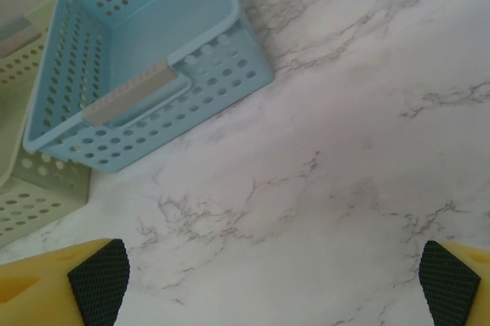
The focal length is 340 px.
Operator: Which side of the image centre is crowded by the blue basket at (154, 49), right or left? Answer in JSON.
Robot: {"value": "left"}
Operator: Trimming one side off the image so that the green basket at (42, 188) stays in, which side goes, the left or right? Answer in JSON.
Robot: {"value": "right"}
